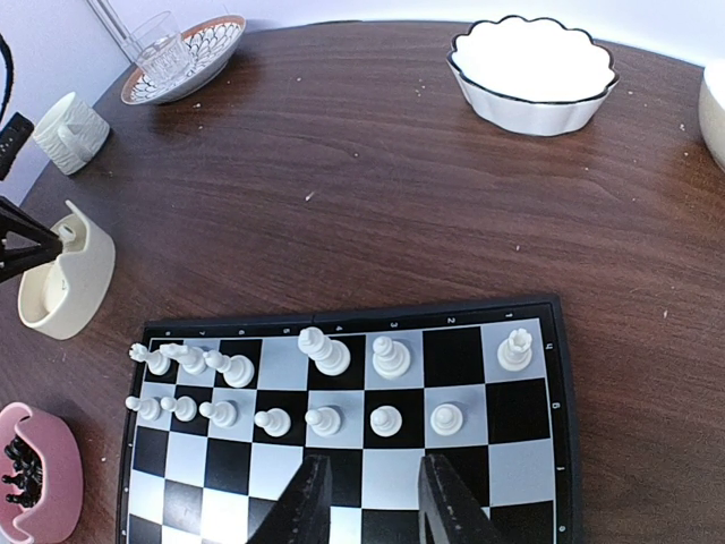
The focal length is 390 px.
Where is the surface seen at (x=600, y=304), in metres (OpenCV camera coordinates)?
(0.140, 0.021, 0.201)

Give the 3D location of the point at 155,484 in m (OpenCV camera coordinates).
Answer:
(-0.135, 0.137, 0.192)

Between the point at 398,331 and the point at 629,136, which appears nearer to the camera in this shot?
the point at 398,331

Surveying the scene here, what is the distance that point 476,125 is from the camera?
0.952ft

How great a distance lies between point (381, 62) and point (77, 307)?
382 mm

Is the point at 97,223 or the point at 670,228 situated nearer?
the point at 670,228

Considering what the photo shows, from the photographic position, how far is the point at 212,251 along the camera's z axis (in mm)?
291

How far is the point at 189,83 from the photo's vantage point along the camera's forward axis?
402 millimetres

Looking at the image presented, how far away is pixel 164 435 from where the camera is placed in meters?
0.207

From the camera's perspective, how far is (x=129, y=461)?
203mm

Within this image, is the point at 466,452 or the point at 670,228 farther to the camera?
the point at 670,228

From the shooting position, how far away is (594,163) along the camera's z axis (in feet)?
0.815

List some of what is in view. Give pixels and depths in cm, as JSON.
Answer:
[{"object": "board", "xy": [454, 356], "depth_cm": 19.4}]

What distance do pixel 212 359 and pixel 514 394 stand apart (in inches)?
6.21

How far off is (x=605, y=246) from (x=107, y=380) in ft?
1.270

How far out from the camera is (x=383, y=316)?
0.215 m

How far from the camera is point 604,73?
240mm

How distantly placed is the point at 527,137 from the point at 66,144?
552mm
